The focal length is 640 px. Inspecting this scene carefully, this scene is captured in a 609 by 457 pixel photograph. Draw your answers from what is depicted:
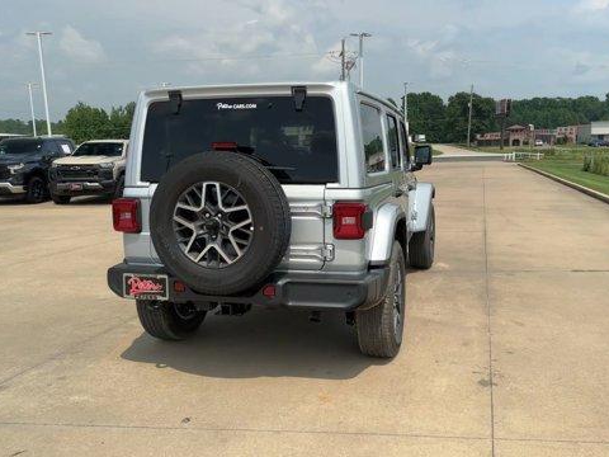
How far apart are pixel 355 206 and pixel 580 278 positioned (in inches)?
176

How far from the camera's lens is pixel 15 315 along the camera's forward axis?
20.0 feet

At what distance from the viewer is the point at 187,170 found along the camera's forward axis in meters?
3.94

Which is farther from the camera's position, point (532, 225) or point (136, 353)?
point (532, 225)

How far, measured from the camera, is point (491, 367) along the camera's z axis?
452cm

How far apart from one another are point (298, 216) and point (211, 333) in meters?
1.84

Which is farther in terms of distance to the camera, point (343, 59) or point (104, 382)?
point (343, 59)

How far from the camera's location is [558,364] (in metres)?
4.55

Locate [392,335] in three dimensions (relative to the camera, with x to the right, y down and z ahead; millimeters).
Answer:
(633, 770, 4558)

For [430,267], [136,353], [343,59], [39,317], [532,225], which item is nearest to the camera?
[136,353]

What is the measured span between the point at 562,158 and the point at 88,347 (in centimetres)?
6038

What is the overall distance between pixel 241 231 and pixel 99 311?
285 centimetres

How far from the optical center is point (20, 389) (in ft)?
14.1

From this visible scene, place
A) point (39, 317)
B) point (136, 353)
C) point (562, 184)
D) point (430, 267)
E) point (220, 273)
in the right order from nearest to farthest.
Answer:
1. point (220, 273)
2. point (136, 353)
3. point (39, 317)
4. point (430, 267)
5. point (562, 184)

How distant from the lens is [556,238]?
10.3m

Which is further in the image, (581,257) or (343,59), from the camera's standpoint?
(343,59)

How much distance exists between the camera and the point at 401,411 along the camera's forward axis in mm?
3826

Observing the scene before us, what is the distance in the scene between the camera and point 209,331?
5476mm

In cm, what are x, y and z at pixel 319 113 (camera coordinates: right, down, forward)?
(10, -75, 417)

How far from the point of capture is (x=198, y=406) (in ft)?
13.0

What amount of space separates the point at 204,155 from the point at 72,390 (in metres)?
1.80

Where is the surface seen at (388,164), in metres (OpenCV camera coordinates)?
(0.70, -0.53, 5.27)

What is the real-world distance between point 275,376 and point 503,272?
420 centimetres
